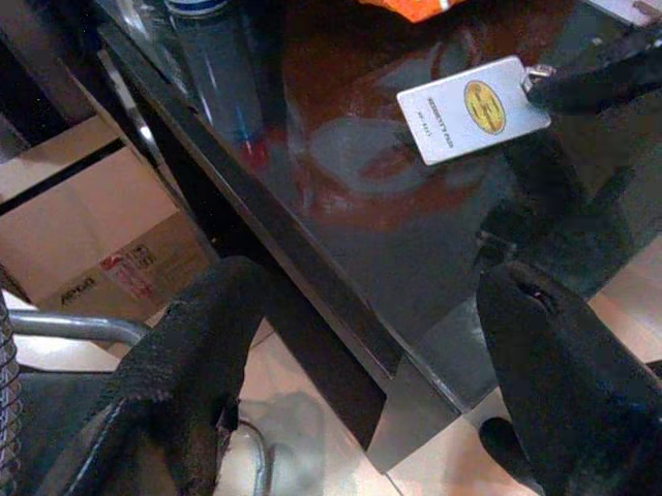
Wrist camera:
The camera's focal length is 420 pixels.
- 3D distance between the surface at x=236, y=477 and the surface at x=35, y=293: 44.8 centimeters
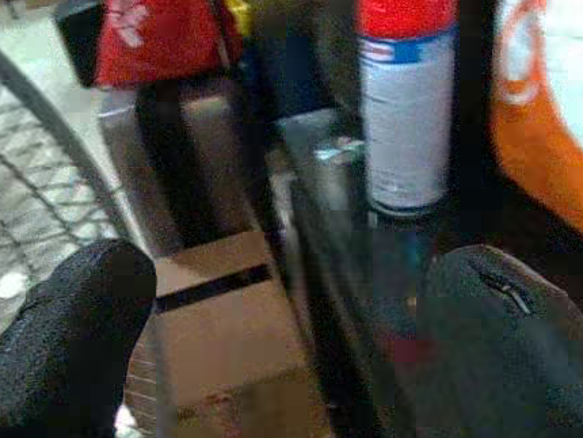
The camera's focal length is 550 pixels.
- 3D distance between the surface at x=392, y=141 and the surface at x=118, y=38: 60.6 centimeters
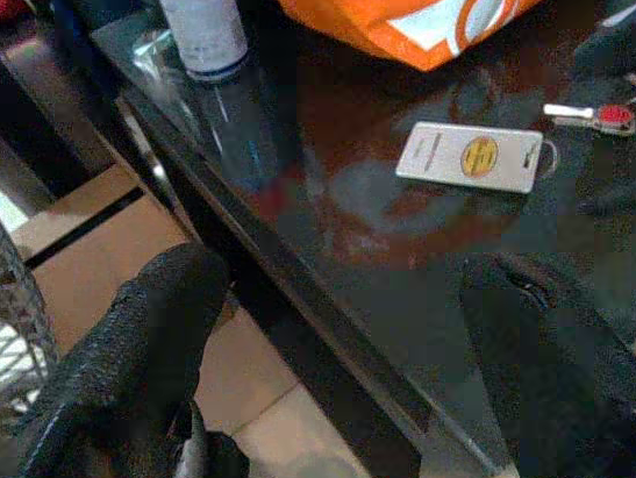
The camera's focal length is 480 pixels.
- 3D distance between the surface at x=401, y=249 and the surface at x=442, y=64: 16.7 centimeters
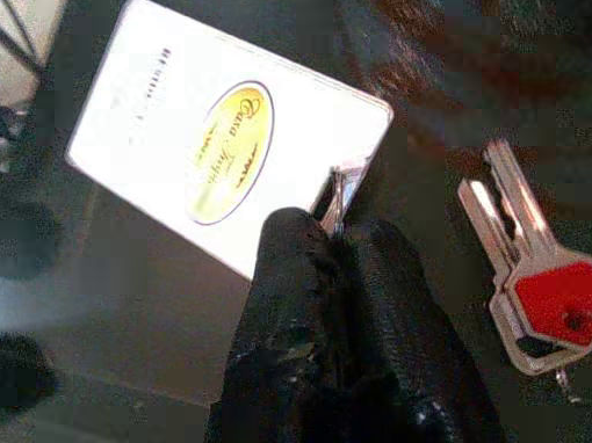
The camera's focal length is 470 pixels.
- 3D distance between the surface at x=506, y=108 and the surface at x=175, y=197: 9.9 centimeters
